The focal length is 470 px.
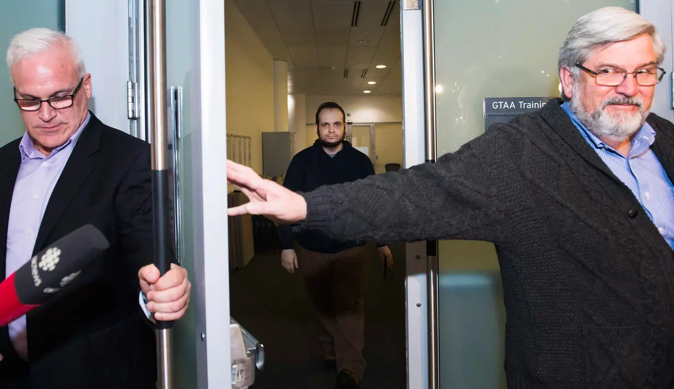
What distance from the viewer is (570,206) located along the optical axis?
1140mm

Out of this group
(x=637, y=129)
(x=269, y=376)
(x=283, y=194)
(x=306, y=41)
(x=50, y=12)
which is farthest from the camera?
(x=306, y=41)

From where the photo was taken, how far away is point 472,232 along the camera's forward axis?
1.16 metres

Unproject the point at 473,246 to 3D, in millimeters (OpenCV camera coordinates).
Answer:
(543, 207, 1855)

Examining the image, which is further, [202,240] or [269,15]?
[269,15]

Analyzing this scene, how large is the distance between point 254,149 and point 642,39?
7.06m

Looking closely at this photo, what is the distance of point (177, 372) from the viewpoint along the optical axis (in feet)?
3.37

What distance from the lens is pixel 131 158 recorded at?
1.30 metres

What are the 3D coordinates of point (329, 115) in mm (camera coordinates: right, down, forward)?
(-49, -538, 3203)

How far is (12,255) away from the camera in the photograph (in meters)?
1.28

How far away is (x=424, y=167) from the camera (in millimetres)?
1178

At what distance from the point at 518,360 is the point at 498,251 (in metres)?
0.29

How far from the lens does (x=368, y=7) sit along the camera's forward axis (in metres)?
5.87

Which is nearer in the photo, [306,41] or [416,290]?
[416,290]

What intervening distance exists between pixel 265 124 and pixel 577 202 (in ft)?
26.4

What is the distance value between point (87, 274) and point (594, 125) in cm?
141

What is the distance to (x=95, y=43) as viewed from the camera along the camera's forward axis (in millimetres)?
1599

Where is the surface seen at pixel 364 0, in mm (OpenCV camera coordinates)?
(320, -2269, 5469)

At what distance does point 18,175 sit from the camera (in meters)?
1.35

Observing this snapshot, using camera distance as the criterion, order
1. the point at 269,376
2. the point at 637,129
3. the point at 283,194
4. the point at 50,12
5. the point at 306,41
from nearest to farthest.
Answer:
1. the point at 283,194
2. the point at 637,129
3. the point at 50,12
4. the point at 269,376
5. the point at 306,41

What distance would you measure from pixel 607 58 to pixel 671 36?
0.87 meters

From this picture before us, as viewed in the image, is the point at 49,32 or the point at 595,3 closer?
the point at 49,32

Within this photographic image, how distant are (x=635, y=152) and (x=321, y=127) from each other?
2132 millimetres
